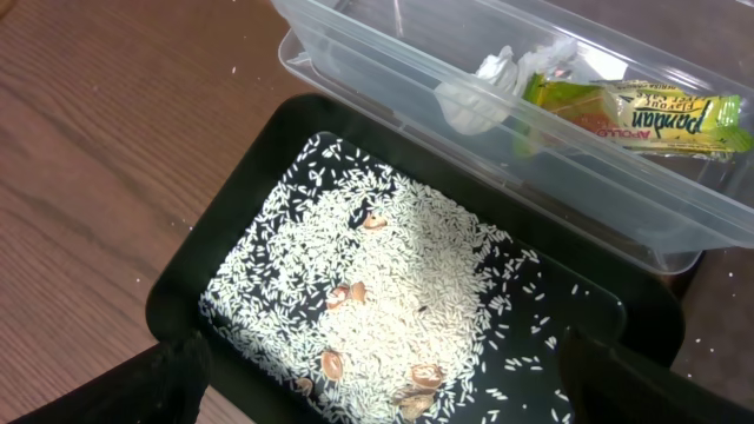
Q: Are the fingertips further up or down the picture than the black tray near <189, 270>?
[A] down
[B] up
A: [A]
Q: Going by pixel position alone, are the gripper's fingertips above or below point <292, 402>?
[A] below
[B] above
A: [B]
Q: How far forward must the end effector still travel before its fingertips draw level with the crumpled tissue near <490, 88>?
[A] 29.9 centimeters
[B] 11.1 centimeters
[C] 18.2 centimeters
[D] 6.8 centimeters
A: [B]
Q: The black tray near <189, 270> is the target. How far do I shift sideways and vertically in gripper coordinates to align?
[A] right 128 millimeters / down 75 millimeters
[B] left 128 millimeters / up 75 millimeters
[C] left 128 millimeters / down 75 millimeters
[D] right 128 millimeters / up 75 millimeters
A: [C]
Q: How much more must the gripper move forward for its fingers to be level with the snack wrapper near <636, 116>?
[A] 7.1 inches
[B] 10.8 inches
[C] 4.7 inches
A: [A]
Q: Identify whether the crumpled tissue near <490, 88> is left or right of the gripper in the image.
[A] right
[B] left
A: [A]
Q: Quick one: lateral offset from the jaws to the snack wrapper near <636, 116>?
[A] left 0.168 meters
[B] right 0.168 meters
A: [B]
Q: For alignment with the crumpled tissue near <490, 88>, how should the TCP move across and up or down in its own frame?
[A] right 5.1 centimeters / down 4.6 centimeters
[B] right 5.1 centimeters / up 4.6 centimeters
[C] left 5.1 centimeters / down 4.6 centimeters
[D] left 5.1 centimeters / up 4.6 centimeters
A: [B]
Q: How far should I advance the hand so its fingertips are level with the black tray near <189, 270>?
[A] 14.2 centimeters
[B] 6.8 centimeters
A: [A]
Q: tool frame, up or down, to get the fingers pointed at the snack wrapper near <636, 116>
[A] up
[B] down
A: [A]
